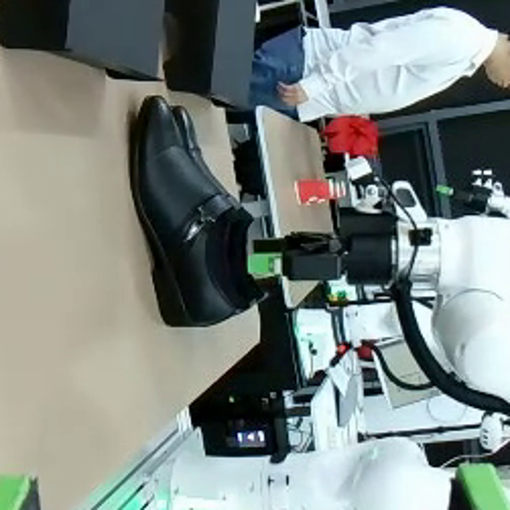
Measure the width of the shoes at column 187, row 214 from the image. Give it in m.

Probably around 0.115m.

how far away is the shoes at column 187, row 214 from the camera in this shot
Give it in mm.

That's 808mm.

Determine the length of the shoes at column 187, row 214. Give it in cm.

It's about 26.8cm long.

